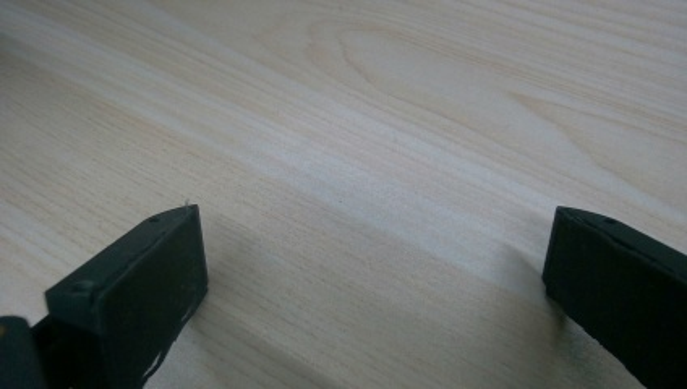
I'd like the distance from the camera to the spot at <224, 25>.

about 14.4 centimeters

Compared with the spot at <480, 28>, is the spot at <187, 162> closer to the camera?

yep

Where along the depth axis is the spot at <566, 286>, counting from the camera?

about 7.7 centimeters

